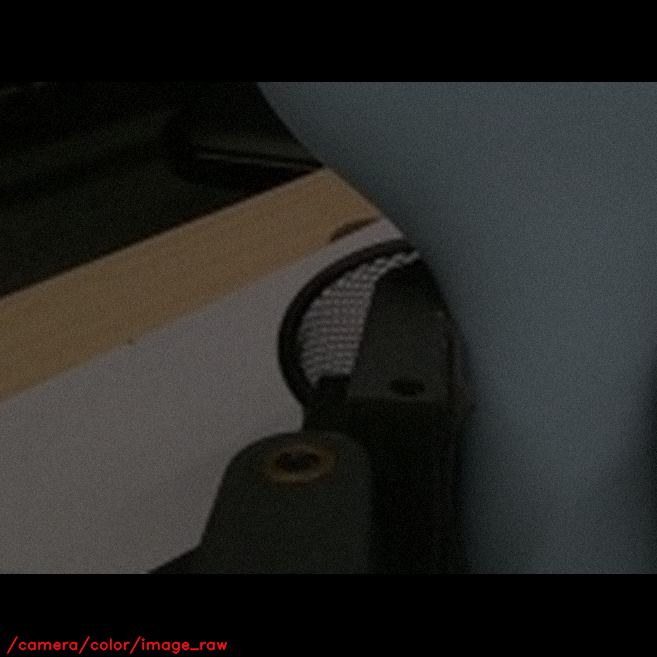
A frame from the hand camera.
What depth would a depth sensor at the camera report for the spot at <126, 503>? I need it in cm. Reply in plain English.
Its depth is about 33.7 cm.
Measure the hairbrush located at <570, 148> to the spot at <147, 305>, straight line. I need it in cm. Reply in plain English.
They're about 39.7 cm apart.
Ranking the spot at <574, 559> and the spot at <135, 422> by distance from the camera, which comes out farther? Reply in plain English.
the spot at <135, 422>
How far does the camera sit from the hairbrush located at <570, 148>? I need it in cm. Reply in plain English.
I'd estimate 8.3 cm.
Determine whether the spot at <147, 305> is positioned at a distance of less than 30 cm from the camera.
no
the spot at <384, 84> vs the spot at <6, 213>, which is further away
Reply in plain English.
The spot at <6, 213> lies farther out.
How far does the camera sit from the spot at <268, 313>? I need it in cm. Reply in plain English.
Close to 41.5 cm.
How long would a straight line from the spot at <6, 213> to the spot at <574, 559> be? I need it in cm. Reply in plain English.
Roughly 181.7 cm in a straight line.
